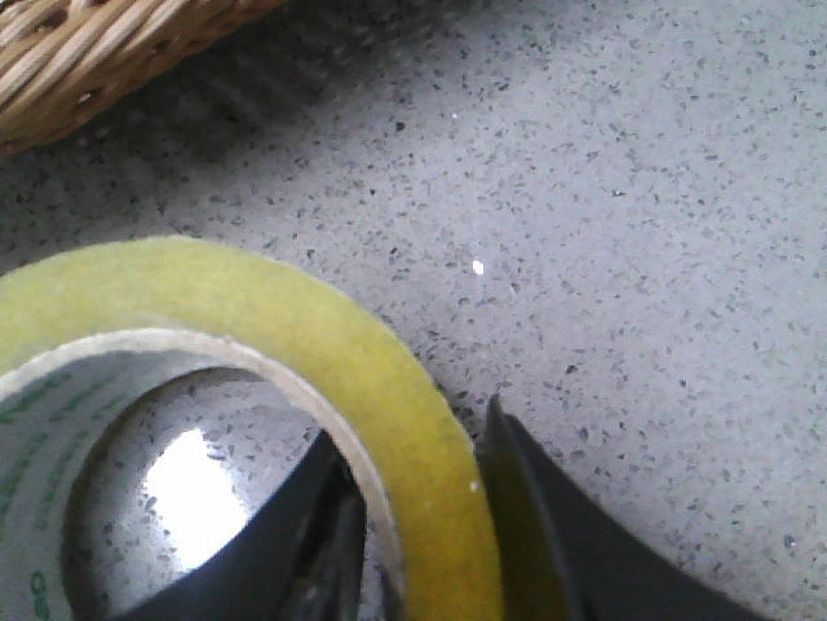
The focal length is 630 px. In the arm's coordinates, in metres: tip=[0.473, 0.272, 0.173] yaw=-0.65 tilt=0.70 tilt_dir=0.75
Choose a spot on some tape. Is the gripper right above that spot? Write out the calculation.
Tape: at (105, 322)
Spot straight below the gripper: (425, 470)
Error right in the image ≈ -0.051 m
Error up in the image ≈ 0.021 m
Image right, in the arm's axes = (cos(yaw), sin(yaw)) = (cos(-0.65), sin(-0.65)) = (0.796, -0.605)
Image up, in the arm's axes = (-sin(yaw), cos(yaw)) = (0.605, 0.796)
Move = error right × image right + error up × image up = -0.051 × (0.796, -0.605) + 0.021 × (0.605, 0.796) = (-0.028, 0.048) m
New position = tip + move = (0.473, 0.272) + (-0.028, 0.048) = (0.445, 0.320) m
Length of the move = √((-0.028)² + 0.048²) = 0.056 m
Lined up (within 0.02 m)? 0.056 ≥ 0.02, so no
